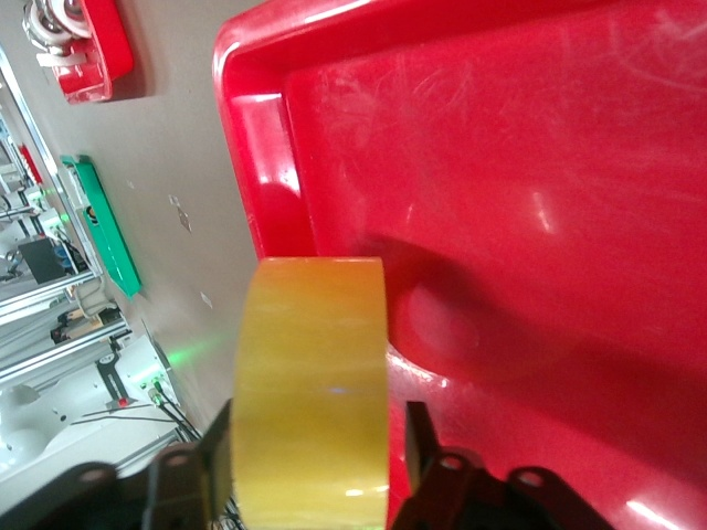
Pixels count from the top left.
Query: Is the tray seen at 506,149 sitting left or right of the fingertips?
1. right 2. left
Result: 1
